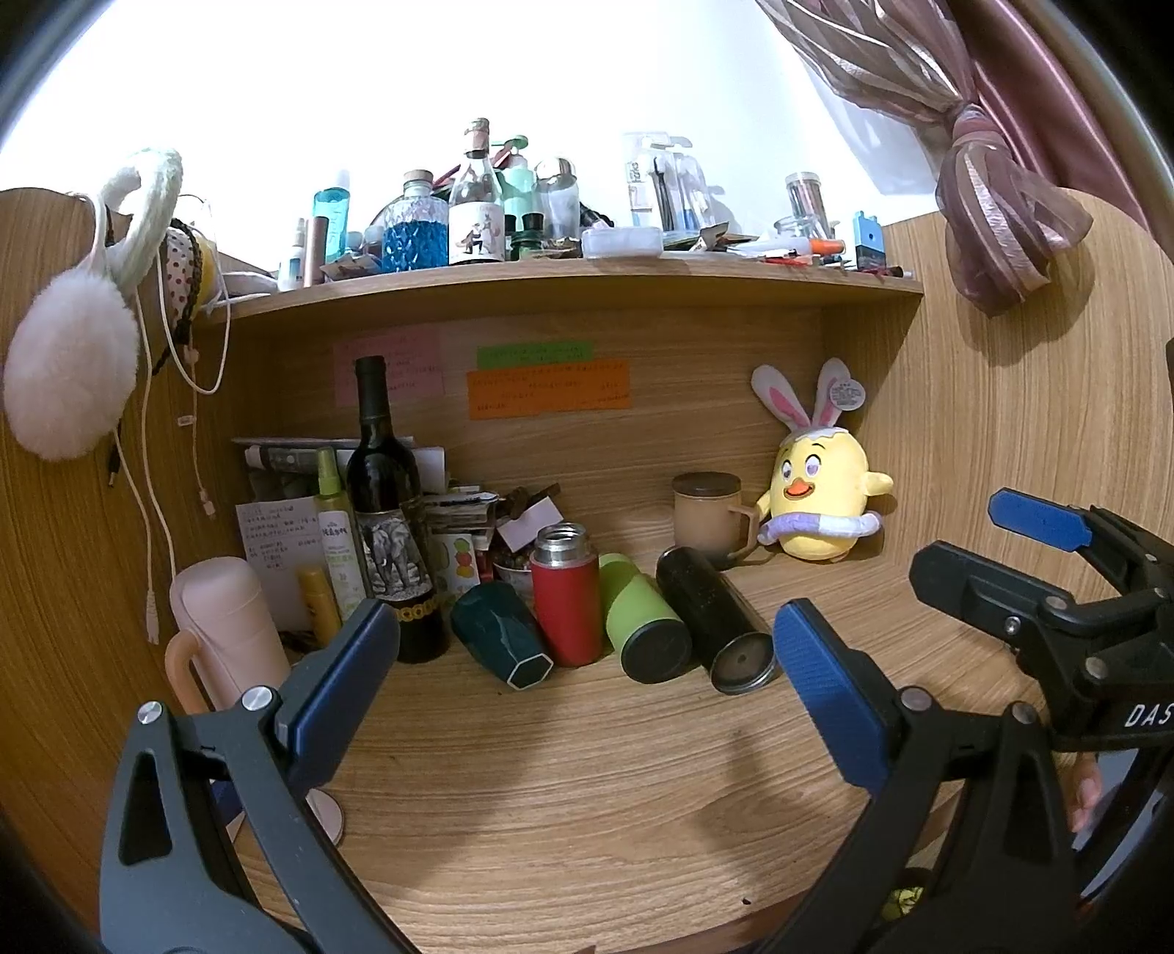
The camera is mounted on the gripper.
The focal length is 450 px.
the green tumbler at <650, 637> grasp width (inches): 2.3
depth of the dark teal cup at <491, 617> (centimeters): 37.7
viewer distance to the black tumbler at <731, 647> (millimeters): 325
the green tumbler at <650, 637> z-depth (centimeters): 34.9
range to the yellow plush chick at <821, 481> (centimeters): 51.0
